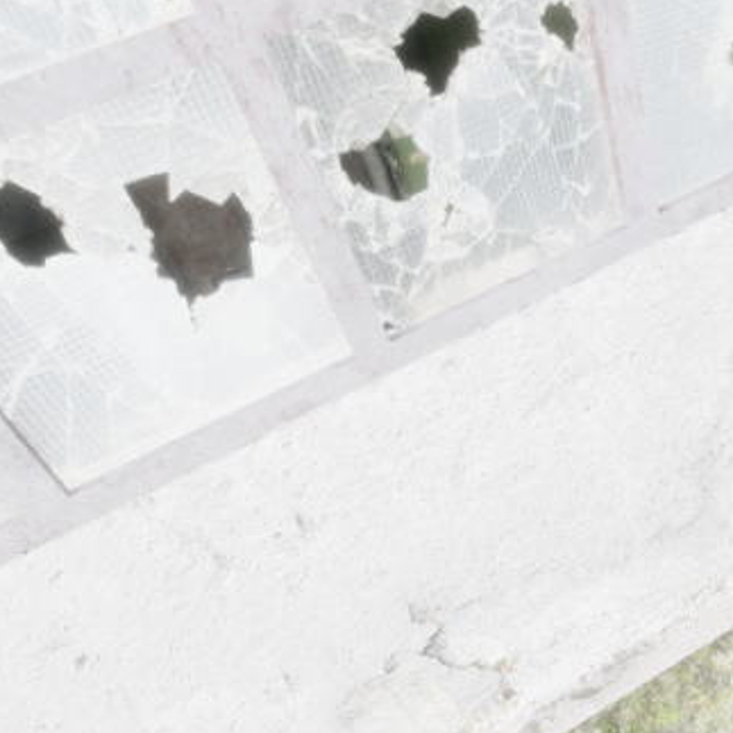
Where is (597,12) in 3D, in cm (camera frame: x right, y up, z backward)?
(85, 126, -274)

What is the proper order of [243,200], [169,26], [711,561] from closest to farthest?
1. [169,26]
2. [711,561]
3. [243,200]

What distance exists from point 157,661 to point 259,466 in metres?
0.98

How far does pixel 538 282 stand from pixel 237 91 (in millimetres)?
1300

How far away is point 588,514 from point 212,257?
6.63m

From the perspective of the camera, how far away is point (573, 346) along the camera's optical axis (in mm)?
3141

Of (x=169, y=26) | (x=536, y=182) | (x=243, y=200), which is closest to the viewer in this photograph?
(x=169, y=26)

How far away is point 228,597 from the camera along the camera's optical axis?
3.10 metres

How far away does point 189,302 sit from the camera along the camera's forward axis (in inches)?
347

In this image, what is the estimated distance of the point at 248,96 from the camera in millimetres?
2557

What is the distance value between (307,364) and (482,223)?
5.46 metres

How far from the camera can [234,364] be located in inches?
382

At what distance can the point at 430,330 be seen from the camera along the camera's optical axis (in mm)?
2978

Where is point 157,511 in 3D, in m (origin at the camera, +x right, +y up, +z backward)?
(-0.77, -0.57, -2.89)

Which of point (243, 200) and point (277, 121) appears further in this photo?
point (243, 200)

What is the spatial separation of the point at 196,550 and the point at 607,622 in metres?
2.31

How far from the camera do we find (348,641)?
3.35 meters

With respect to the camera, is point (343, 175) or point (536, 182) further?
point (536, 182)

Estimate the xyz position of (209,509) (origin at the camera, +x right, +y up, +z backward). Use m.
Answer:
(-0.59, -0.57, -2.94)

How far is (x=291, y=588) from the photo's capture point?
3166 millimetres

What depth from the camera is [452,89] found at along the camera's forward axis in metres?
14.2

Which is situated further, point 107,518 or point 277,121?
point 107,518

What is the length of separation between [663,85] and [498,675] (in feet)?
29.7
